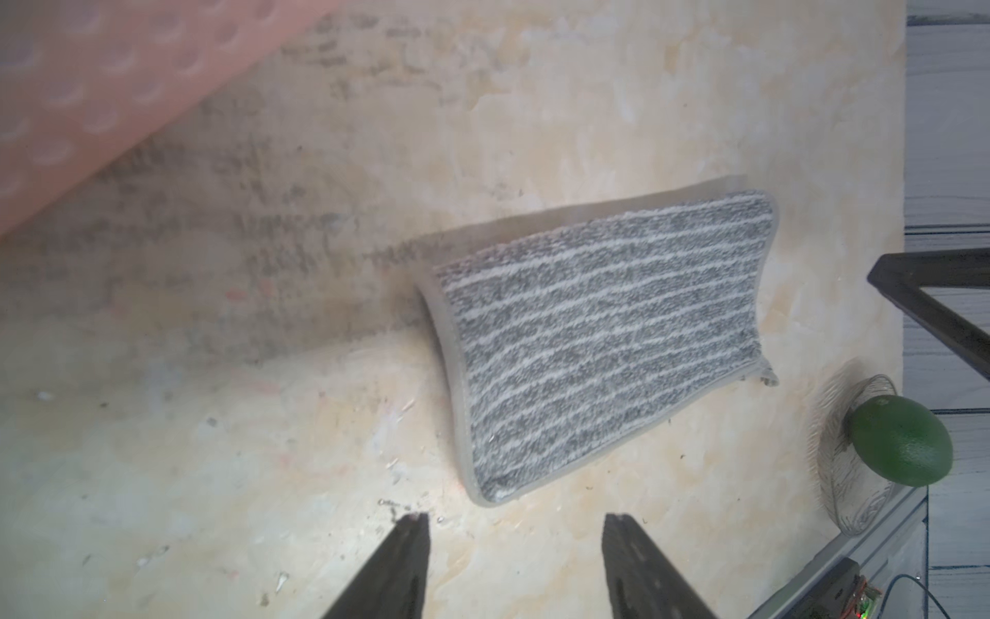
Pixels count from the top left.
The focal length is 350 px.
Q1. In order to align with the green fruit seen at (902, 441), should the arm translate left or right?
1) left 2) right
A1. 2

Q2. Along the direction of approach, how far does the green fruit seen at (902, 441) lie ahead of the tips?
1) 6 inches 2) 4 inches 3) 11 inches 4) 18 inches
A2. 1

